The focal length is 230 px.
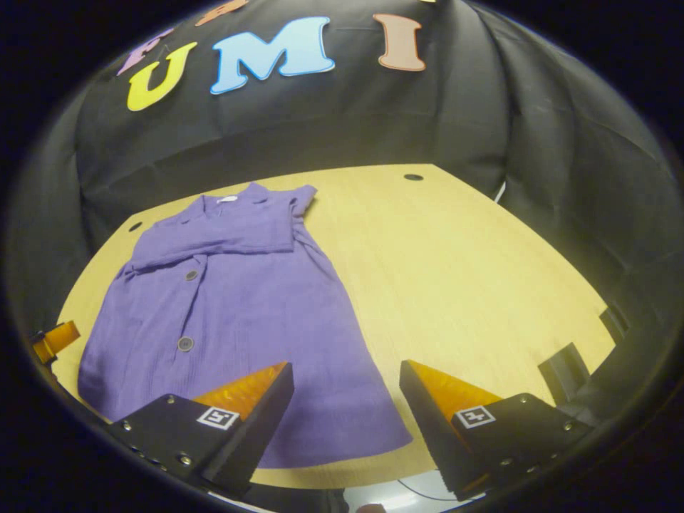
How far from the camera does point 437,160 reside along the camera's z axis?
0.68 metres

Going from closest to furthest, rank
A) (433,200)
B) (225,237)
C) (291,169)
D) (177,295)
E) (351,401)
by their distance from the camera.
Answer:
(351,401), (177,295), (225,237), (433,200), (291,169)

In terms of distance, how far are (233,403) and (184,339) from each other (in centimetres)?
19.3

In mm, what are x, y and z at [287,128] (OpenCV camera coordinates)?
(-161, -422, 556)

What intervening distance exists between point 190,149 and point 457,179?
0.84 m

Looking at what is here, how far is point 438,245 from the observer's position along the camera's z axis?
1.110 feet

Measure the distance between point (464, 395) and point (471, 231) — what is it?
1.169ft

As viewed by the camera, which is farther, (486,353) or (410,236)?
(410,236)

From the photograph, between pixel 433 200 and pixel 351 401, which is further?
pixel 433 200

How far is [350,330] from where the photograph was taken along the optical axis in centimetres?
22.2

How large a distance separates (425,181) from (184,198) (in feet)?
2.55

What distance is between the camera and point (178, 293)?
263mm

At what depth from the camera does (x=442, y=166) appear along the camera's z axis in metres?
0.69

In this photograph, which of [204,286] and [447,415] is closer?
[447,415]

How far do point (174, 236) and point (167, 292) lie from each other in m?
0.16

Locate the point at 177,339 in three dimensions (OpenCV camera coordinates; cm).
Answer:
(-20.1, 11.2, 20.7)

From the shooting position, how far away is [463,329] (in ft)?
0.70

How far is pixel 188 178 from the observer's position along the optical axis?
0.60 m

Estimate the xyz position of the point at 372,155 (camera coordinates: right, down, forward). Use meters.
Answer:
(0.096, -0.366, 0.662)

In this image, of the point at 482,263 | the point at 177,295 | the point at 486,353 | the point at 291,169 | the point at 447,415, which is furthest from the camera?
the point at 291,169

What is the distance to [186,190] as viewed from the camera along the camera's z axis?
621 millimetres

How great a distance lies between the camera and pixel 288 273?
295 millimetres

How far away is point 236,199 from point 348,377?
0.52 m
